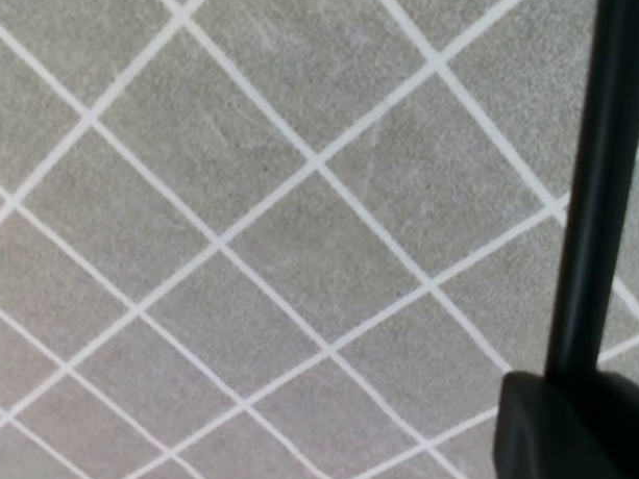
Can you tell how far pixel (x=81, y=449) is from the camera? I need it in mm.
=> 231 mm
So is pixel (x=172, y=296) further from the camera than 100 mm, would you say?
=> yes
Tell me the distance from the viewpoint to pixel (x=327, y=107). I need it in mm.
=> 161 mm
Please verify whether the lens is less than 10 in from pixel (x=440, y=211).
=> yes
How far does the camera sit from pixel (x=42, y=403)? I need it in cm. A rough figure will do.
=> 22 cm
